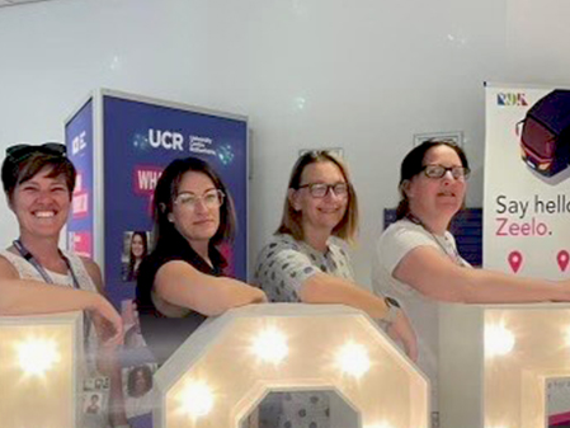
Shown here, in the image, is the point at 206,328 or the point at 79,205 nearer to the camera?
the point at 206,328

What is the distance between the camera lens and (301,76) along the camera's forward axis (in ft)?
14.7

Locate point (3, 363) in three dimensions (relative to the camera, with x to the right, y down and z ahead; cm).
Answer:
(-46, 25, 119)

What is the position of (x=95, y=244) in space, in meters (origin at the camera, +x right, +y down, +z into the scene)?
(-0.86, 0.14, 3.35)

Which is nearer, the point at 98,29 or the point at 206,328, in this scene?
the point at 206,328

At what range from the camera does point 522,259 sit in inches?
149

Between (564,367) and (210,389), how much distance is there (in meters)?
0.61

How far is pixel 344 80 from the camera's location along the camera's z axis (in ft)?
14.4

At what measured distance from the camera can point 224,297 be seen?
1.36m

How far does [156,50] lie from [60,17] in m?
0.75

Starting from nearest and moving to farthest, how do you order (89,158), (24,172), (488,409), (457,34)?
(488,409)
(24,172)
(89,158)
(457,34)

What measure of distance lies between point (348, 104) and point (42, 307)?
3286 millimetres

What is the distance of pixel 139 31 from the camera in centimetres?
477

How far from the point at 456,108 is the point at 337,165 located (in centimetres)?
234

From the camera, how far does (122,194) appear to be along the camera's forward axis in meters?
3.47

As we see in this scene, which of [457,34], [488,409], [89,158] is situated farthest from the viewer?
[457,34]

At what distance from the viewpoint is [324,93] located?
4430 millimetres

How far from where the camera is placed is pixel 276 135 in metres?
4.51

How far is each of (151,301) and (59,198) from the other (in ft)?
1.18

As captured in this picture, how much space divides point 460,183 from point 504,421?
2.78ft

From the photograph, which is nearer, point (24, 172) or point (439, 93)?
point (24, 172)

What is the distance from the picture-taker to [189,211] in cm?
174

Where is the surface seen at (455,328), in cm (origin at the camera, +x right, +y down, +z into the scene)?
(30, 21, 135)
